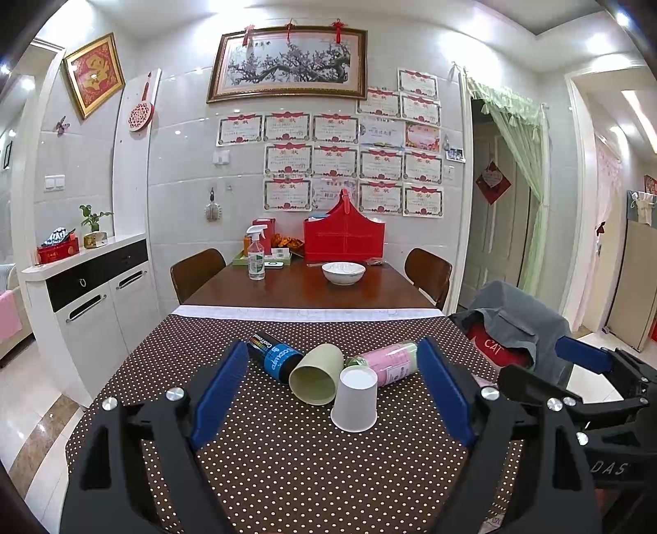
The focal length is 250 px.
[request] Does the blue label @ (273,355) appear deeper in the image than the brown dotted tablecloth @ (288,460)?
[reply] Yep.
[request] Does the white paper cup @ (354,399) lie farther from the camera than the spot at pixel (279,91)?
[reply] Nope.
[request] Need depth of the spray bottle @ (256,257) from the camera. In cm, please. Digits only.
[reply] 96.2
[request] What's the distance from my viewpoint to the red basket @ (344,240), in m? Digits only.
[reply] 1.282
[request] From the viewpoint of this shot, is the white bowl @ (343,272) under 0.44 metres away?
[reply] Nope.
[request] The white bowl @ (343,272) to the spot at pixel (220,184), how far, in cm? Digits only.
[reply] 94.6
